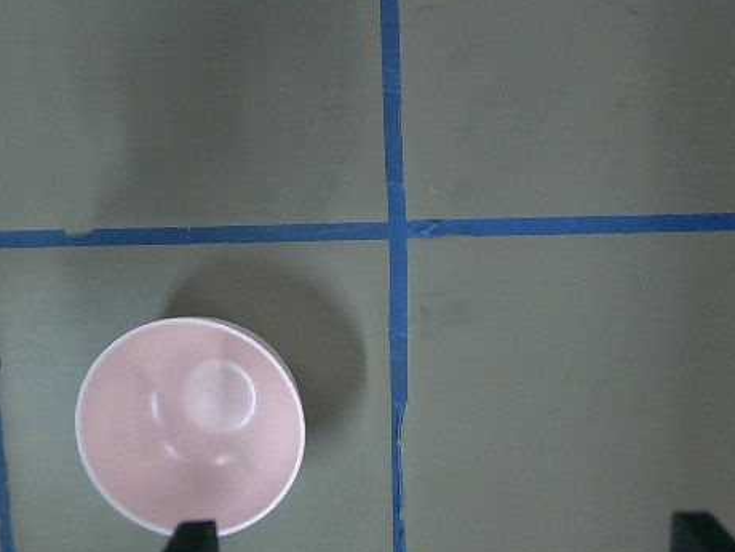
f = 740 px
Operator: What is the depth value of the spot at pixel (408, 20)?
Robot: 39.7 cm.
Operator: Where along the depth axis is the spot at pixel (478, 346), counting from the camera?
Robot: 42.6 cm.
Operator: How far away from the viewer does the spot at pixel (232, 324) sit?
Robot: 40.1 cm.
Operator: The spot at pixel (413, 92) is how far from the camera?
Robot: 40.3 cm.
Operator: Along the viewing direction, how far away is the spot at pixel (331, 320)?
Robot: 42.9 cm.
Operator: Could you estimate how far the spot at pixel (489, 533) is from the camera?
Robot: 44.5 cm.
Operator: Please tell me the depth of the spot at pixel (24, 535) as seen from the camera.
Robot: 46.3 cm.
